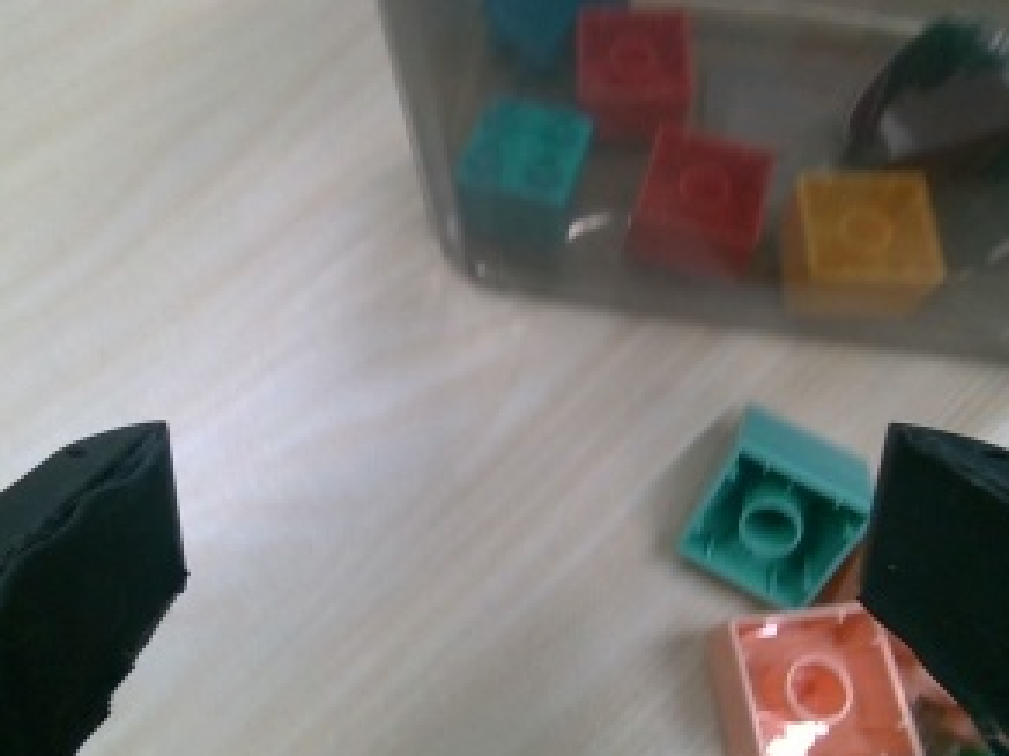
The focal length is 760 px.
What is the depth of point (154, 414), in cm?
20.8
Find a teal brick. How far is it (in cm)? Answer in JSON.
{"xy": [778, 525], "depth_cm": 17.5}
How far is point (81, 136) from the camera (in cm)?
24.6
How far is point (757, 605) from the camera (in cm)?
18.2
